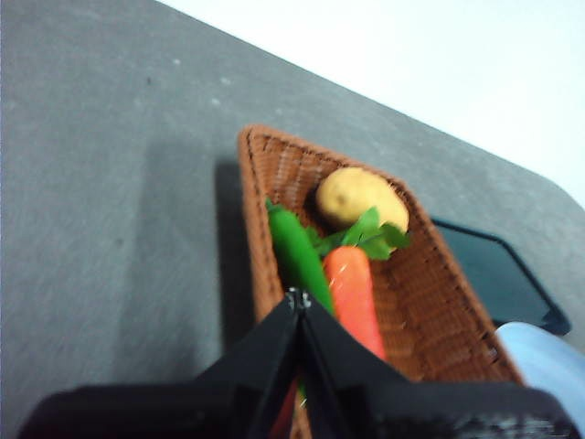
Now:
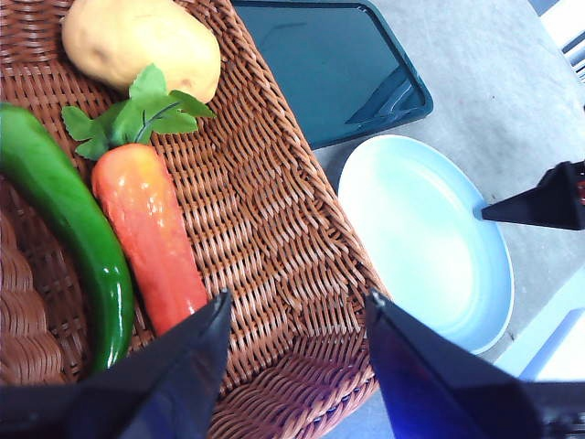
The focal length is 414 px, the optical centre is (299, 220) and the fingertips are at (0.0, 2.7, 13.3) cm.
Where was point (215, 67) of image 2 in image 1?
[406, 226]
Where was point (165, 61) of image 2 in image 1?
[380, 210]
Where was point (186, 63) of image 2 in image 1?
[390, 216]
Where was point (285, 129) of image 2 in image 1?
[454, 273]
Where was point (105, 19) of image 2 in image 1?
[351, 180]
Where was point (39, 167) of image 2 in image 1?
[298, 243]
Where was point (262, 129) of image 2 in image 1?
[434, 273]
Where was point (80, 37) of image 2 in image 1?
[333, 188]
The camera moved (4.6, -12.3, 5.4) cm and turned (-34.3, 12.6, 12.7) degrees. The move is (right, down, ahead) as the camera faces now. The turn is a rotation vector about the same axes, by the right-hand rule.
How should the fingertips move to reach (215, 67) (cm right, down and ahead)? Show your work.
Same point in image 1: (406, 226)
Lens distortion: small
Without the rotation = (406, 226) rotated by (34.3, -12.6, -12.7) degrees = (290, -67)
Parallax in y = -67 - 67 = -134 px
Pixels from centre = -67 - 220 = -287 px
Depth = (focal length * move down - pixels from centre * move ahead) / parallax = (414 * (-12.3) - (-287) * 5.4) / (-134) = (-5092.2 - (-1549.8)) / (-134) = -3542.4 / (-134) = 26.4 cm
Right of the camera = (x - centre x) * depth / focal length = (215 - 299) * 26.4 / 414 = -5.4 cm
Down from the camera = (y - centre y) * depth / focal length = (67 - 220) * 26.4 / 414 = -9.8 cm
Offset = (right, down, depth) - fingertips = (-5.4, -9.8, 26.4) - (0.0, 2.7, 13.3) = (-5.4, -12.5, 13.1) cm
Between the fingers? no
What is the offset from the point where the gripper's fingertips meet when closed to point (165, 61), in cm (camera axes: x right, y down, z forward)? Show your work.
Same point in image 1: (380, 210)
Lens distortion: small
Without the rotation = (380, 210) rotated by (34.3, -12.6, -12.7) degrees = (256, -85)
Parallax in y = -85 - 61 = -146 px
Pixels from centre = -85 - 220 = -305 px
Depth = (focal length * move down - pixels from centre * move ahead) / parallax = (414 * (-12.3) - (-305) * 5.4) / (-146) = (-5092.2 - (-1647)) / (-146) = -3445.2 / (-146) = 23.6 cm
Right of the camera = (x - centre x) * depth / focal length = (165 - 299) * 23.6 / 414 = -7.6 cm
Down from the camera = (y - centre y) * depth / focal length = (61 - 220) * 23.6 / 414 = -9.1 cm
Offset = (right, down, depth) - fingertips = (-7.6, -9.1, 23.6) - (0.0, 2.7, 13.3) = (-7.6, -11.8, 10.3) cm
Between the fingers? no
